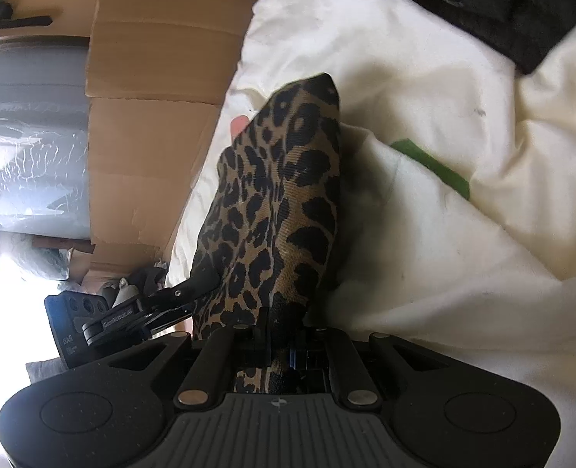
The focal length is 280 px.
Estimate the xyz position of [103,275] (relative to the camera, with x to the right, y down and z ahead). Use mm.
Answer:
(-553, 117, 735)

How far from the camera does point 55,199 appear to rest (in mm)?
519

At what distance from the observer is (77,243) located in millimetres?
644

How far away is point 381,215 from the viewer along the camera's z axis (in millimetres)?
124

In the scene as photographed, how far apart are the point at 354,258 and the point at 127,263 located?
0.780 metres

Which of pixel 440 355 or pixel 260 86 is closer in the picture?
pixel 440 355

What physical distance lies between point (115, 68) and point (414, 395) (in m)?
0.388

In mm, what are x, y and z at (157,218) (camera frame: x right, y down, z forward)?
(-292, -37, 604)

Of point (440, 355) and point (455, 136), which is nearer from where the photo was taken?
point (440, 355)

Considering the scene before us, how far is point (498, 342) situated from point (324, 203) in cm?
7.7

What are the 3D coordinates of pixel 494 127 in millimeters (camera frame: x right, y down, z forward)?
(74, -39, 80)

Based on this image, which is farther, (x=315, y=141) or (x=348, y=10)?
(x=348, y=10)

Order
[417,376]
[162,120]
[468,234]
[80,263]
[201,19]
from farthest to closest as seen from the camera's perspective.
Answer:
[80,263] → [162,120] → [201,19] → [468,234] → [417,376]

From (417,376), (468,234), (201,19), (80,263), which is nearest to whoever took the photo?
(417,376)

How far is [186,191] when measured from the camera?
1.733ft

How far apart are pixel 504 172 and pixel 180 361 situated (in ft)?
0.401

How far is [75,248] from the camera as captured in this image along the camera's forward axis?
63.8 centimetres

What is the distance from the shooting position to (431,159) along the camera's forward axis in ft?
0.346

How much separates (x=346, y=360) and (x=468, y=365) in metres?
0.035

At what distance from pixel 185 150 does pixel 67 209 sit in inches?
15.58

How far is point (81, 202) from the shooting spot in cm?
53.9

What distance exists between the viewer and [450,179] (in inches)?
3.89

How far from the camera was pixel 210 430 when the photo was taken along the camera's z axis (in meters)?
0.044
